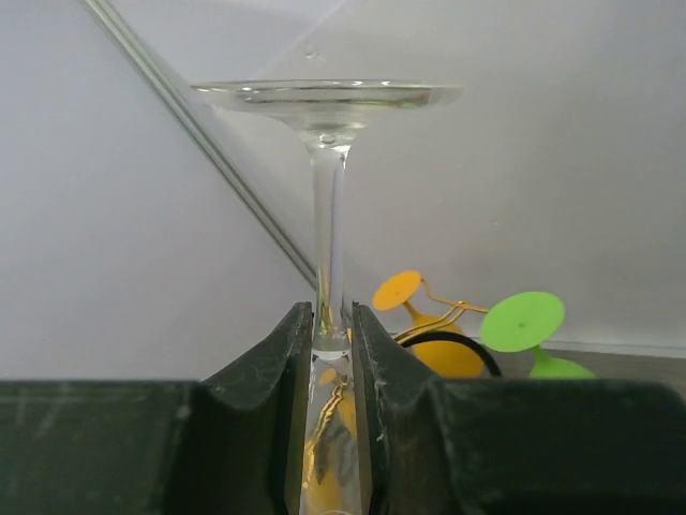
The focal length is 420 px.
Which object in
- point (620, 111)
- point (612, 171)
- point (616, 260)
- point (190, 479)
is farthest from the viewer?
point (616, 260)

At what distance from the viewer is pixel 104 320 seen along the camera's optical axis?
2.395 ft

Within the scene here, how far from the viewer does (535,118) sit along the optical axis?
0.466 metres

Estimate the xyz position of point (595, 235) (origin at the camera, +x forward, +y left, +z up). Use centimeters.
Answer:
(52.0, -32.2, 3.3)

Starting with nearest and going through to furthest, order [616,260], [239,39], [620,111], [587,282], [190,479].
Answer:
[190,479] → [620,111] → [616,260] → [587,282] → [239,39]

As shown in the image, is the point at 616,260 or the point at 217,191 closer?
the point at 616,260

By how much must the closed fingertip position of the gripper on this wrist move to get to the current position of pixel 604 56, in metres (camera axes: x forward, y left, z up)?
(0.241, -0.252, 0.211)

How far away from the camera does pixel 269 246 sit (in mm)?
941

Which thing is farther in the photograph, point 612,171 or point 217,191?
point 217,191

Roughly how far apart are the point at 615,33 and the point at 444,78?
174 millimetres

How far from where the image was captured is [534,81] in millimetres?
440

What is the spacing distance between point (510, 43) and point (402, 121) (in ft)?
0.566

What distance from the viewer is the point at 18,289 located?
2.161ft

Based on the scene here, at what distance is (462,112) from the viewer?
51.3 centimetres

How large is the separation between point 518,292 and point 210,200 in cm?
60.9

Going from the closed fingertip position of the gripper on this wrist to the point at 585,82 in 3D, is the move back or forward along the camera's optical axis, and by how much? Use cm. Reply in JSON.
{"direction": "forward", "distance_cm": 26.5}

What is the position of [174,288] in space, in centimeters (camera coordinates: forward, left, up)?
(80.8, 31.4, -4.9)

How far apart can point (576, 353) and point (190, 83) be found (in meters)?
0.808

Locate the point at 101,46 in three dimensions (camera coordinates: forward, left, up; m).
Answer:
(0.765, 0.433, 0.396)

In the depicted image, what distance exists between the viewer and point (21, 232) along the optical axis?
0.668m

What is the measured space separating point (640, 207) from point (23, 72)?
3.022 ft

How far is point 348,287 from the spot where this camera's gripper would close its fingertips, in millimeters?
807

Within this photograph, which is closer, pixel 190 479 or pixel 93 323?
pixel 190 479

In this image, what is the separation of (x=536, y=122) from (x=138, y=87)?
2.327ft

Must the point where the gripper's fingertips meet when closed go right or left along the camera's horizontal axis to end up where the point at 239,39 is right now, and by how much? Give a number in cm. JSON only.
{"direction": "left", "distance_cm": 14.8}

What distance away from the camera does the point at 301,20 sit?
555 mm

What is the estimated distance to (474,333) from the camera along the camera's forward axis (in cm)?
79.4
